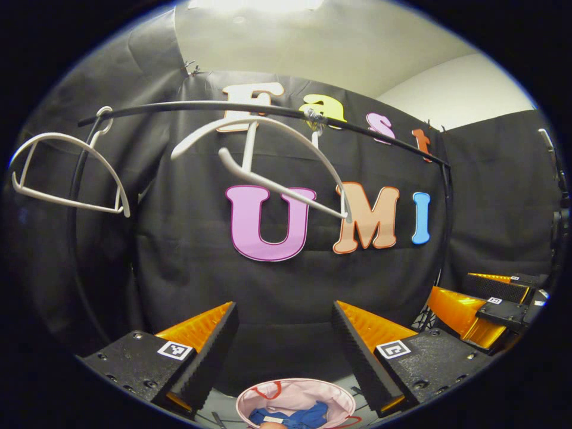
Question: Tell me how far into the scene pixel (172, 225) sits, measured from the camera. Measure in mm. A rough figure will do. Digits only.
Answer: 560

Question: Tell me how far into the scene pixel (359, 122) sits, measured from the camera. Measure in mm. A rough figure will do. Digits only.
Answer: 774

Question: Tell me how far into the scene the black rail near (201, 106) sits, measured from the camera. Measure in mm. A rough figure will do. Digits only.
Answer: 217

